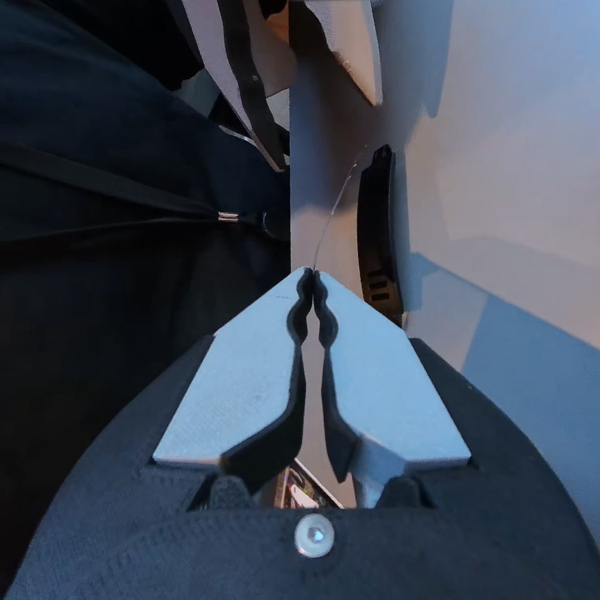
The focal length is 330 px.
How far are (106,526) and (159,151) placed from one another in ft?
0.98

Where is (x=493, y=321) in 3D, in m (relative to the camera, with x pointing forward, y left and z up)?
(0.131, -0.079, -0.009)

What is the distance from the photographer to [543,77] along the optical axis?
4.75 inches

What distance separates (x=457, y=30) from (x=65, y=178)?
0.864ft

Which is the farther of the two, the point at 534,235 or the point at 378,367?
the point at 534,235

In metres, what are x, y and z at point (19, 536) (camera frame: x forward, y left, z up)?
(0.246, 0.201, -0.171)

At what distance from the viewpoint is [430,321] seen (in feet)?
0.52

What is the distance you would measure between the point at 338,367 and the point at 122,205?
25.1 cm

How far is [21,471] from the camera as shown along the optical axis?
24.0 centimetres

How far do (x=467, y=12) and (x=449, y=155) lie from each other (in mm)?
62

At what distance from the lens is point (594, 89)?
108 millimetres

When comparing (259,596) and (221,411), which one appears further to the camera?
(221,411)

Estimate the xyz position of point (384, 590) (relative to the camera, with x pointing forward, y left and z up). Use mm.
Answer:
(43, -11, -39)

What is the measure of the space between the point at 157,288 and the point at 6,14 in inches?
9.04

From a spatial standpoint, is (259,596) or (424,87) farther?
(424,87)

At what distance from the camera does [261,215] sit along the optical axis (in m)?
0.28

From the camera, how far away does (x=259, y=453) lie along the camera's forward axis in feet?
0.22

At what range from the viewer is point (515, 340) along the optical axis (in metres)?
0.12

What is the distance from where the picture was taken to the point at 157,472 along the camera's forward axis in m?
0.06

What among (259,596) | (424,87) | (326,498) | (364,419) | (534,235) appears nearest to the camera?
(259,596)

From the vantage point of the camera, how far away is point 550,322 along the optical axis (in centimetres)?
11.4

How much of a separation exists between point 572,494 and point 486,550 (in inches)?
3.61

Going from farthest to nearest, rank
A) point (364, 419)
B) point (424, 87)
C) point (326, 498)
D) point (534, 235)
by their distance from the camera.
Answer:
point (326, 498) → point (424, 87) → point (534, 235) → point (364, 419)
